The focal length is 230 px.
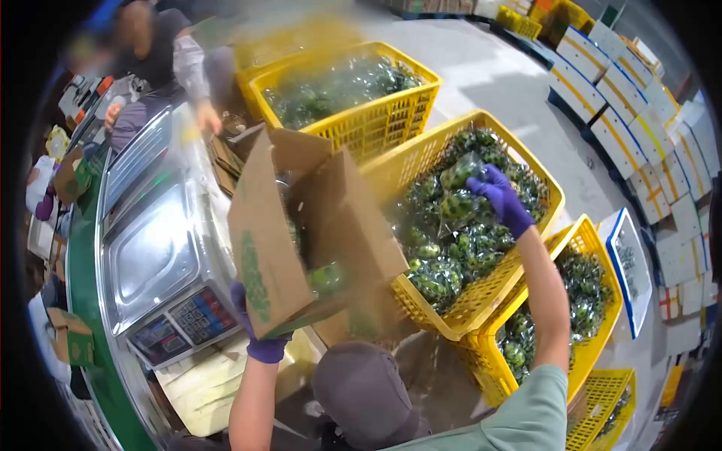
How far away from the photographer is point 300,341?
0.427m

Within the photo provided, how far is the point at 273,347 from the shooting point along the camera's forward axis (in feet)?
0.973

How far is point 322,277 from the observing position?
27.5 cm

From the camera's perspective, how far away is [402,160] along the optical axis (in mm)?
578

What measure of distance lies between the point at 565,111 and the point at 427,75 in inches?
64.13

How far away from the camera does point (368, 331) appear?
589 mm

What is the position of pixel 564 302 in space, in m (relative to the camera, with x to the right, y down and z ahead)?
(0.301, 0.114, 0.262)

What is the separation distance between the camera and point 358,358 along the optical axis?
0.251 m

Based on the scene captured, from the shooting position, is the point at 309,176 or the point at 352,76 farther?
the point at 352,76

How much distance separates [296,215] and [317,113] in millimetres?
454

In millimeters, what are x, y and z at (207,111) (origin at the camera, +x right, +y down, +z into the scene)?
(-600, -424, 580)

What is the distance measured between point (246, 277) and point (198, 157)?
451mm

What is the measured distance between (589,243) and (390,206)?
75.2 centimetres

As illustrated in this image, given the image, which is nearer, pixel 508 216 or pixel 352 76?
pixel 508 216

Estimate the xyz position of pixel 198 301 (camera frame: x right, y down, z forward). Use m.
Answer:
(-0.284, 0.113, 0.278)

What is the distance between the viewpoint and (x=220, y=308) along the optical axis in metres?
0.299

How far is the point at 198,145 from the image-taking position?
48.9 centimetres

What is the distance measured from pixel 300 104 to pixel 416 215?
1.733ft

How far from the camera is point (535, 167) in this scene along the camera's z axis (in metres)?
0.596

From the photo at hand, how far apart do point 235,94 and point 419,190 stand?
1138 millimetres
